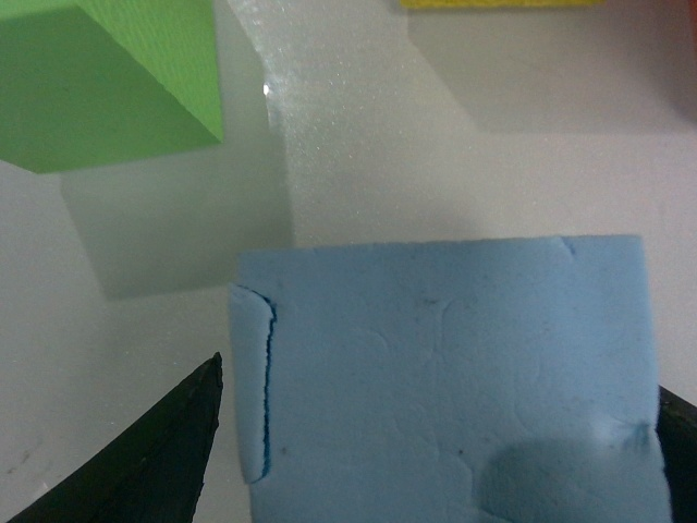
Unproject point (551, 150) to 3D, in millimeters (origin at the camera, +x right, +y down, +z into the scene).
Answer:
(63, -36, 135)

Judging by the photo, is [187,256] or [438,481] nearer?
[438,481]

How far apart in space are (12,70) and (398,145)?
99 millimetres

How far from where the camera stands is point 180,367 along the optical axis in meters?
0.138

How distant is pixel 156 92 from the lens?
10.3cm

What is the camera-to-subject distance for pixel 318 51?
145mm

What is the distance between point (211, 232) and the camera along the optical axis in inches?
5.56

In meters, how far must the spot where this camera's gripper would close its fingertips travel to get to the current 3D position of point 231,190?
0.079

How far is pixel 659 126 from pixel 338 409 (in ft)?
0.441

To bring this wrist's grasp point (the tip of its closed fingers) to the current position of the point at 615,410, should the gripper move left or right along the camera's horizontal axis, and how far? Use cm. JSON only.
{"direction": "right", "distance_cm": 3.3}

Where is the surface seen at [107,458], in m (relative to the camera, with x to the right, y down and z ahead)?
(-0.039, 0.031, 0.069)

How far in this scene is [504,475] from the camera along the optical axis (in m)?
0.064

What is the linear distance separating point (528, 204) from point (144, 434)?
0.119 m

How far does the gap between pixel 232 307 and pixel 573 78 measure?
0.425 feet

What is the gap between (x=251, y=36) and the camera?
147 mm

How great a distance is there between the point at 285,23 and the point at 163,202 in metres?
0.073

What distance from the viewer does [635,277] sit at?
66mm

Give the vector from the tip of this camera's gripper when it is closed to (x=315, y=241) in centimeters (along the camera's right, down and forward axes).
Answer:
(-1.9, -3.1, 3.7)

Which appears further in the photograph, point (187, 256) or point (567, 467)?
point (187, 256)

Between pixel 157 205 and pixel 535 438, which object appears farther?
pixel 157 205

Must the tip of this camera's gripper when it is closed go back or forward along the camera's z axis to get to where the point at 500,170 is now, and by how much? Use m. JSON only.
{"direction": "forward", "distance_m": 0.035}

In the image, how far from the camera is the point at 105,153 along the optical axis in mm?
133

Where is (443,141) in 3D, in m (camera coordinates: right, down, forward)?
(0.030, -0.040, 0.138)

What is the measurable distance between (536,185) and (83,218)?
0.488 ft

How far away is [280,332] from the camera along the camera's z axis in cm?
7.0
